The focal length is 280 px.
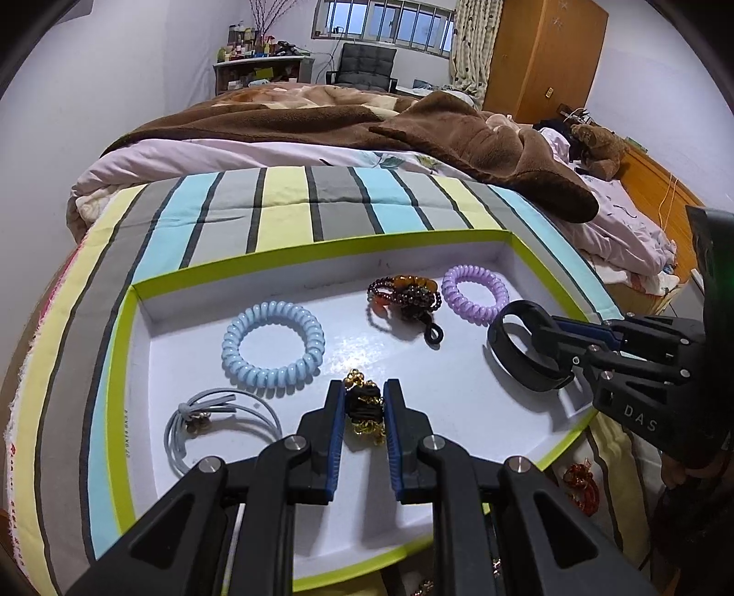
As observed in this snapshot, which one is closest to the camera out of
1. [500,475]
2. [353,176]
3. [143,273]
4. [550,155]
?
[500,475]

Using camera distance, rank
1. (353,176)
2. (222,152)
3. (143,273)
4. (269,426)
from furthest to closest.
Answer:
(222,152) → (353,176) → (143,273) → (269,426)

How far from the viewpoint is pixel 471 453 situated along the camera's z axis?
0.12 m

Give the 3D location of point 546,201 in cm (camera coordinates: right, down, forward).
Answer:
(38.0, -23.7, 45.8)

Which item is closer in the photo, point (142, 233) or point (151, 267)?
point (151, 267)

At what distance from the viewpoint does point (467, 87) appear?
164.1cm

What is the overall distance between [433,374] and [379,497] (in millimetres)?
72

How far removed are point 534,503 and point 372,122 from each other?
30.02 inches

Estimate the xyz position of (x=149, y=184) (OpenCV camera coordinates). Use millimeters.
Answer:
(-261, -160, 244)

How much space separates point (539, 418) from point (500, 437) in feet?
0.11

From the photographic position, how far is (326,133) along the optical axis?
553 mm

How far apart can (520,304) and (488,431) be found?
88mm

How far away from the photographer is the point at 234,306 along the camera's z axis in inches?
6.07

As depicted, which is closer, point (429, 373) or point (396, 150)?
point (429, 373)

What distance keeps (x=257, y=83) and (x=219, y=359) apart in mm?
2441

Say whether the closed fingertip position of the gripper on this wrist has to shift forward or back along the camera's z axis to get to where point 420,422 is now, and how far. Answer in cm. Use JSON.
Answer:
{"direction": "back", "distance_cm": 4.3}

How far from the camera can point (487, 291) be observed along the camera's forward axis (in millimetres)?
200

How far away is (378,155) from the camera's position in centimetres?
43.7

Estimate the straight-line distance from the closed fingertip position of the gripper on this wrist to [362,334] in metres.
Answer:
0.04

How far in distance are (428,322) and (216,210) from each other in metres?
0.21

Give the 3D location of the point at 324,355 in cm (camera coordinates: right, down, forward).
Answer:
(-2.0, 2.1, 14.7)

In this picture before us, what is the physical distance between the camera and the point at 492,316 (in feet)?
0.59

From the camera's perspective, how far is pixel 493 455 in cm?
12.3

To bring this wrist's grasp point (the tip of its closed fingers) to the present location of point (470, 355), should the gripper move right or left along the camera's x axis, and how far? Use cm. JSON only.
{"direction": "right", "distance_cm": 6.6}

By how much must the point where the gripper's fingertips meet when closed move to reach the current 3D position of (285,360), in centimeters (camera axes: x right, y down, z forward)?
(-4.0, -1.2, 1.1)

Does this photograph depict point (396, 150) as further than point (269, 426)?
Yes

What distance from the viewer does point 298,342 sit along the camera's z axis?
149 mm
